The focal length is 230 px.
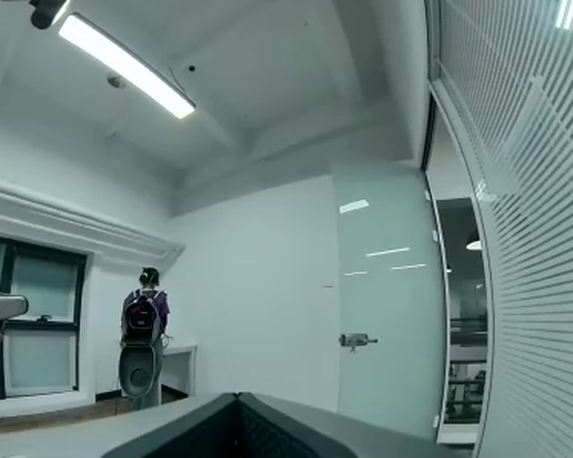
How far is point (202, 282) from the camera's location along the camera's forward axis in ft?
8.464

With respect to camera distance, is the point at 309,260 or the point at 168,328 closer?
the point at 309,260

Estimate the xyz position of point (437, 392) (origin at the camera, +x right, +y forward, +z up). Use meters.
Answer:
(1.178, 1.353, -1.116)

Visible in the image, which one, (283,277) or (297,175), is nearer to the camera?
(283,277)

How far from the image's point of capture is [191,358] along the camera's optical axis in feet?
7.385

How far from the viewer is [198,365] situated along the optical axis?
224.0cm

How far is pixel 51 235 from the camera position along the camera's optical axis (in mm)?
1694

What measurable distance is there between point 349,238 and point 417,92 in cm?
104.6

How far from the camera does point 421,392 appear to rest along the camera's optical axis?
4.333 ft

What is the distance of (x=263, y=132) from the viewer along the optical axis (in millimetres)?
2929

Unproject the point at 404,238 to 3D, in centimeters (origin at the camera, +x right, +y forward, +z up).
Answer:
(85.6, 166.5, -4.9)

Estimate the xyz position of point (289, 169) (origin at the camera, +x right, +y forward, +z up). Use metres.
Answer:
(0.041, 2.600, 0.646)

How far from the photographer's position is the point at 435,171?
2090 millimetres

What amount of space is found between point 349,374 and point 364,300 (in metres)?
0.462

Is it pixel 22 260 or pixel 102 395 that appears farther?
pixel 102 395

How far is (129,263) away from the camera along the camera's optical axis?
8.248 ft

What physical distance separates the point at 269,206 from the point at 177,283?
1561 millimetres

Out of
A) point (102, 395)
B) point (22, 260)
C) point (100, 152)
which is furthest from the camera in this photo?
point (100, 152)

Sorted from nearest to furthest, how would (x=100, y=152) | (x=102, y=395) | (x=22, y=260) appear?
1. (x=22, y=260)
2. (x=102, y=395)
3. (x=100, y=152)

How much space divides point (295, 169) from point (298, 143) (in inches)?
13.08

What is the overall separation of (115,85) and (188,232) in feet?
6.300

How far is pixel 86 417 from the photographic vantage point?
4.283ft

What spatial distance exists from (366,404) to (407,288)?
0.819 m
